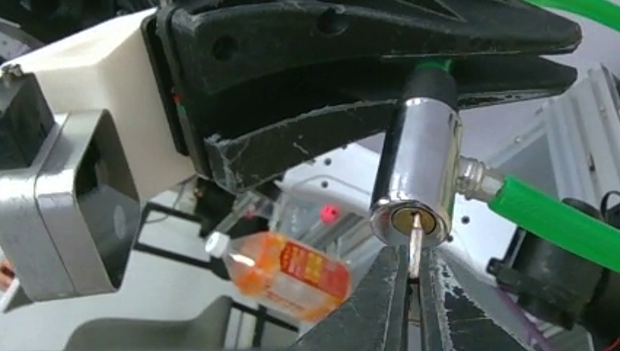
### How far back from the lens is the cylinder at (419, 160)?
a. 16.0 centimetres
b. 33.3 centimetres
a

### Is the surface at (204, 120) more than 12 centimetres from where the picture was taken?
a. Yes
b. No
a

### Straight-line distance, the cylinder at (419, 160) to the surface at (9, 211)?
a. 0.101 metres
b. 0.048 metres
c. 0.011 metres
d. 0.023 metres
a

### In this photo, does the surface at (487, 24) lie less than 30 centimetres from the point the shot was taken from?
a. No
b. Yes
b

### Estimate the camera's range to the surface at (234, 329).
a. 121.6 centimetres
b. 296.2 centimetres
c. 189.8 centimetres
b

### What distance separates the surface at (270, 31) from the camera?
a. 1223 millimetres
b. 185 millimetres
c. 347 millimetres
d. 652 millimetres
b

